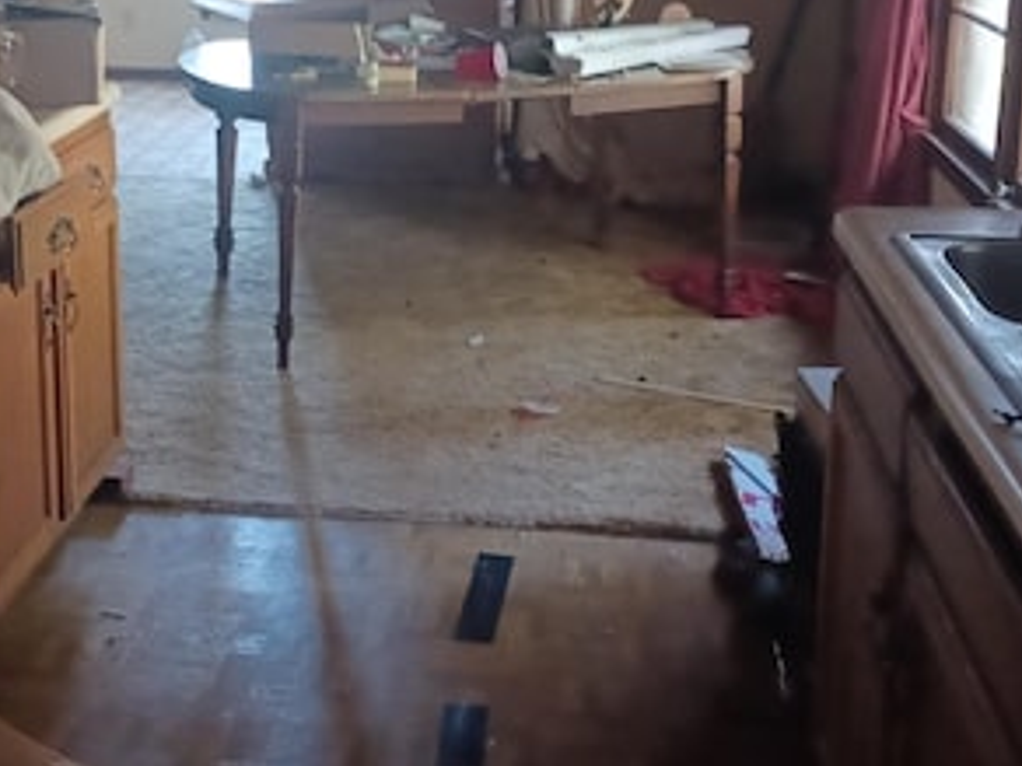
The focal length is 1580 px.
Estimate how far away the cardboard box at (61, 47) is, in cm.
307.4
